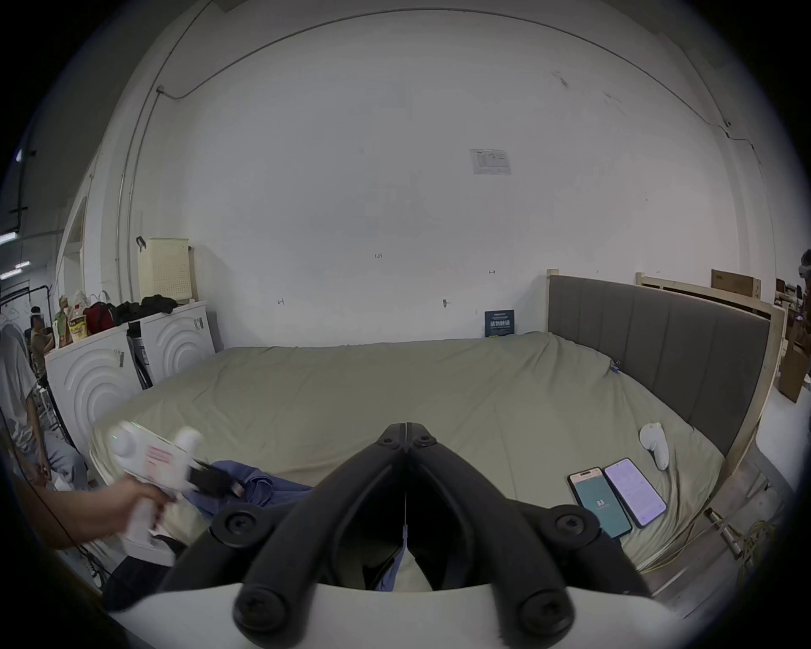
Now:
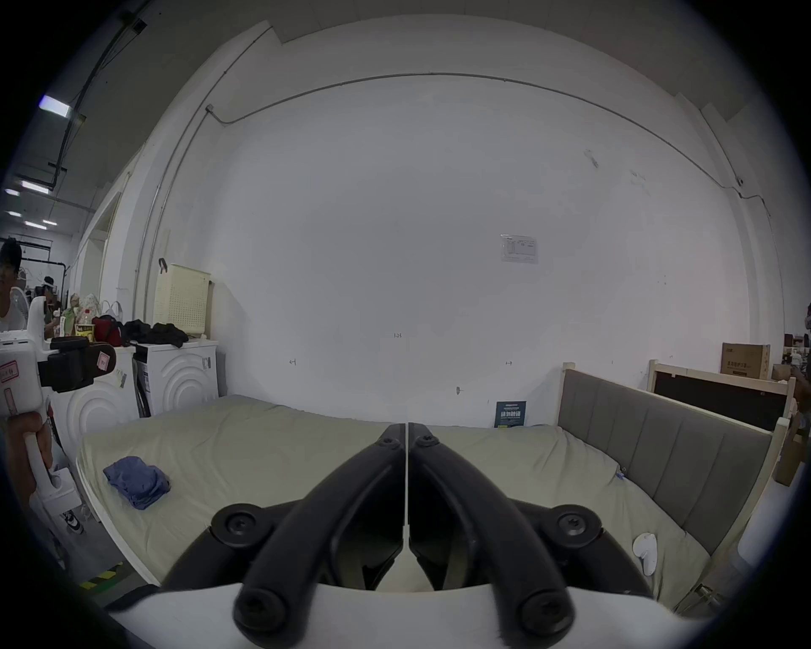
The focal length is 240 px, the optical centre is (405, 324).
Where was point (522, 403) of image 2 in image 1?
[510, 312]
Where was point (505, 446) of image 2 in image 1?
[496, 350]
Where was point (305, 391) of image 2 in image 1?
[296, 327]
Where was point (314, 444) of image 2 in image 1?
[309, 369]
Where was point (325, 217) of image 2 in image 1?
[293, 157]
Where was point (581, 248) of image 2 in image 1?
[555, 160]
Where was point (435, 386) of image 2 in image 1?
[422, 301]
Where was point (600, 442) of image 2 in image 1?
[591, 340]
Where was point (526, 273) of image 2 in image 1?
[500, 184]
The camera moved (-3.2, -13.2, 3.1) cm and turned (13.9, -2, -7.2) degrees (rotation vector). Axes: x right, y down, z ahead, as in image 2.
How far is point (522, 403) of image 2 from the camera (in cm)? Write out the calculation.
In image 1: (510, 312)
Lens distortion: too large to triangulate
Depth ≈ 122.0 cm
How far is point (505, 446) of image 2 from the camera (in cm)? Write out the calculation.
In image 1: (496, 350)
Lens distortion: too large to triangulate
Depth ≈ 90.8 cm
